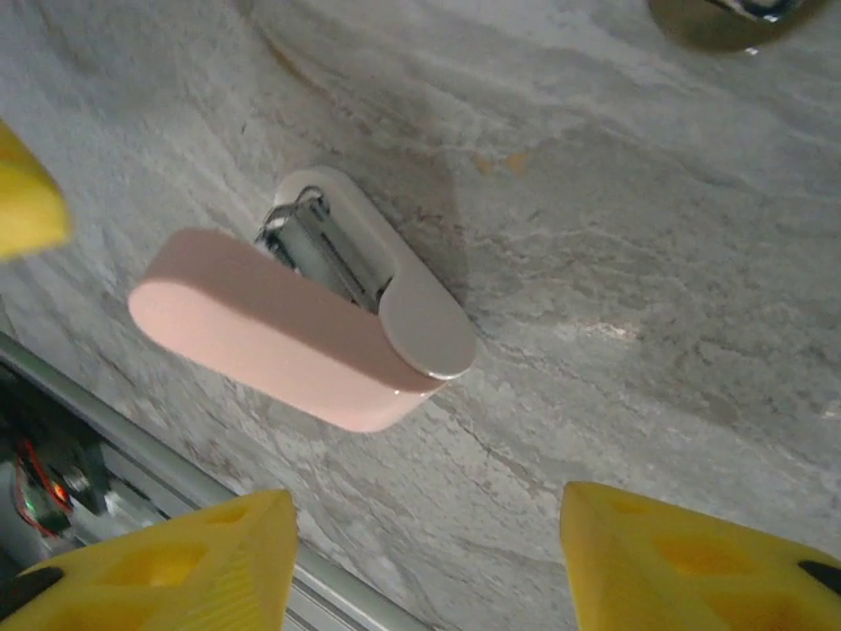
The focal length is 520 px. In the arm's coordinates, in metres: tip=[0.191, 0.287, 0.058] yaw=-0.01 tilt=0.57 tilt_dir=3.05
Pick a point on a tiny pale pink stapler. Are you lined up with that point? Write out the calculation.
Tiny pale pink stapler: pixel (337, 322)
Where the gripper would land: (522, 397)
Offset right in the image ≈ -0.026 m
Offset up in the image ≈ 0.028 m
Image right, in the arm's axes = (cos(yaw), sin(yaw)) = (cos(-0.01), sin(-0.01)) = (1.000, -0.010)
Image up, in the arm's axes = (-sin(yaw), cos(yaw)) = (0.010, 1.000)
Move = offset right × image right + offset up × image up = -0.026 × (1.000, -0.010) + 0.028 × (0.010, 1.000) = (-0.026, 0.028) m
New position = tip + move = (0.191, 0.287) + (-0.026, 0.028) = (0.165, 0.315) m
Length of the move = √((-0.026)² + 0.028²) = 0.038 m
Lined up (within 0.02 m)? 0.038 ≥ 0.02, so no
